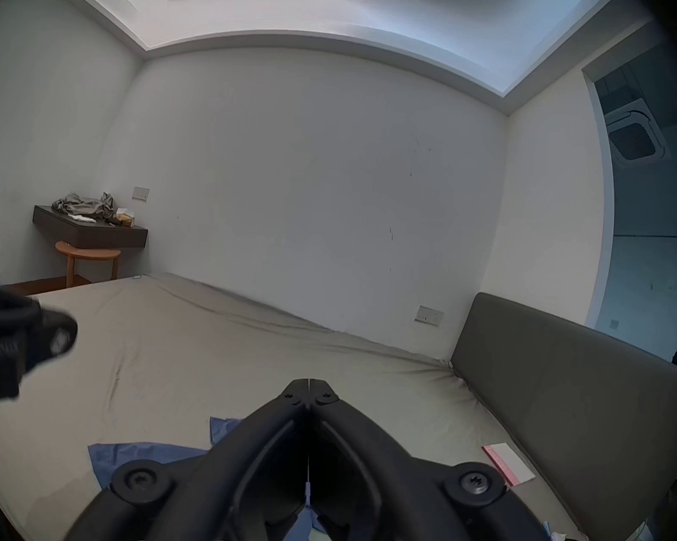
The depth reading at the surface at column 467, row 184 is 1.4 metres.
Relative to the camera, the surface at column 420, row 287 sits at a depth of 1.4 metres.
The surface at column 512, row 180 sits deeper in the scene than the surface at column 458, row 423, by 0.5 metres.
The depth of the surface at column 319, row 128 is 1.3 metres.
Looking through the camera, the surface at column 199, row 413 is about 0.5 metres away.
